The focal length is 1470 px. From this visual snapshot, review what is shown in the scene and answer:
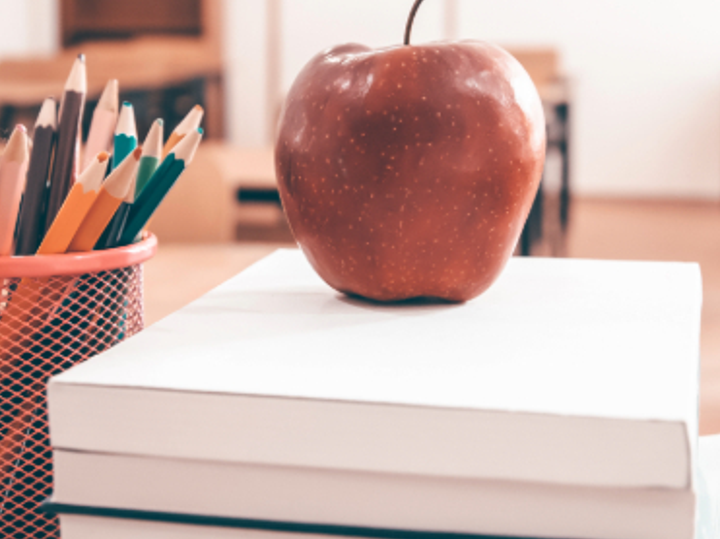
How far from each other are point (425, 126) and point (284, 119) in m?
0.07

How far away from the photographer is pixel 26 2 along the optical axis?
7.64 meters

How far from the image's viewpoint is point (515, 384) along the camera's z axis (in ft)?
1.36

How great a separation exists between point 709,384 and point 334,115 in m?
3.42

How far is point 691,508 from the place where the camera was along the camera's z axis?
381mm

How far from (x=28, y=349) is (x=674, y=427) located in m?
0.26

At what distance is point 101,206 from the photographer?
540 millimetres

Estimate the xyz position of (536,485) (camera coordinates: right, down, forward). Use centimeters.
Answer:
(5, 6, 39)

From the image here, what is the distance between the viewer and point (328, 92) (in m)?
0.54

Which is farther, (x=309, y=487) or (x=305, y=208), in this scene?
(x=305, y=208)

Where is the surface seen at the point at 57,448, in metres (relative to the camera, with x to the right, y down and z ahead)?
(-0.09, 0.05, 0.42)

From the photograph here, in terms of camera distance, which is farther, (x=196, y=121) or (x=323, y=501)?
(x=196, y=121)

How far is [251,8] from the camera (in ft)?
26.7

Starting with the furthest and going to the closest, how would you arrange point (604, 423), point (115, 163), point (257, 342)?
point (115, 163), point (257, 342), point (604, 423)

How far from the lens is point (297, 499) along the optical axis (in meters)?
0.41

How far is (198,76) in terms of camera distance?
7120 mm

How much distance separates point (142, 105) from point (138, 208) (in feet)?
16.5

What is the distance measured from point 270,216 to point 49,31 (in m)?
5.03

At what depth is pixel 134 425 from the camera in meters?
0.41

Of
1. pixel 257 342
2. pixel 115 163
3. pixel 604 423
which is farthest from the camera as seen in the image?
pixel 115 163

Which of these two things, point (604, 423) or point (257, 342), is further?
point (257, 342)

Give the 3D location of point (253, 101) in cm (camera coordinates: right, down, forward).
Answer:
(-60, -94, 829)
